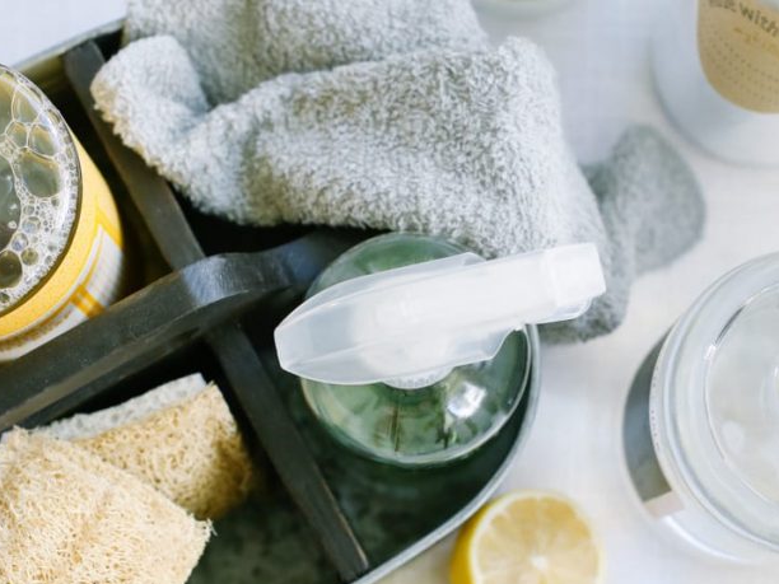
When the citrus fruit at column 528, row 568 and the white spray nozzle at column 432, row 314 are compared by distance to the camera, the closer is the white spray nozzle.
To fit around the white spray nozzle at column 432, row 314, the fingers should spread 1.3 in.
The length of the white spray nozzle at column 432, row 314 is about 4.0 in.
